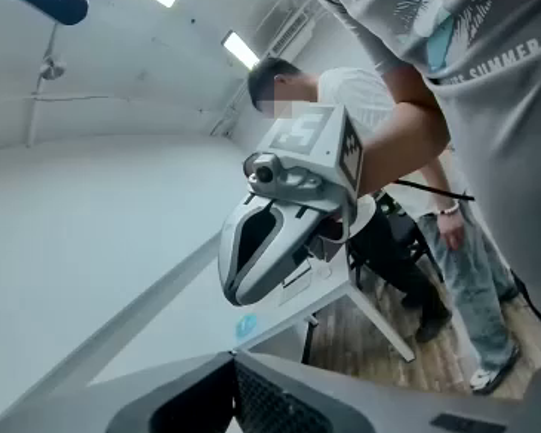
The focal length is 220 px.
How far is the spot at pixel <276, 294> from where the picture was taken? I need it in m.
About 1.552m.
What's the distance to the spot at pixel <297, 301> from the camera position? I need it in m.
Estimated at 1.234m.
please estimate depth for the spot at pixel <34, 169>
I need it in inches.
Roughly 42.5in from the viewpoint.
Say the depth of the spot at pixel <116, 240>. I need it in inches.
Close to 47.3in.
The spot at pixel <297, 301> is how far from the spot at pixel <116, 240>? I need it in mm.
I get 1183mm.
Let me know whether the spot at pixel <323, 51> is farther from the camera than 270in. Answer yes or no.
No.
